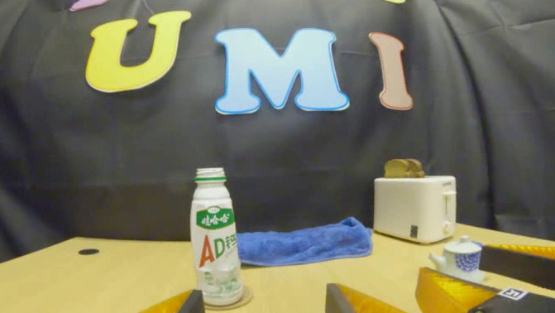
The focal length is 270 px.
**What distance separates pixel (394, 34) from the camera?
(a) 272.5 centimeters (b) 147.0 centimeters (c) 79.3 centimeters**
c

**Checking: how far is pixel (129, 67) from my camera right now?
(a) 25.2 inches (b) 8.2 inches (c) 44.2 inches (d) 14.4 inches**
a

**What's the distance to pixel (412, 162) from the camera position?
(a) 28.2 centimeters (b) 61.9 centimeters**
b

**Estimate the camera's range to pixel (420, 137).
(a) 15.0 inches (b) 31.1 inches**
b

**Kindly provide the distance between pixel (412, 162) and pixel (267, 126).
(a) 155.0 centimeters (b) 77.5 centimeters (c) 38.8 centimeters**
c

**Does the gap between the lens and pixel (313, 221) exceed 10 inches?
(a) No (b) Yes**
b

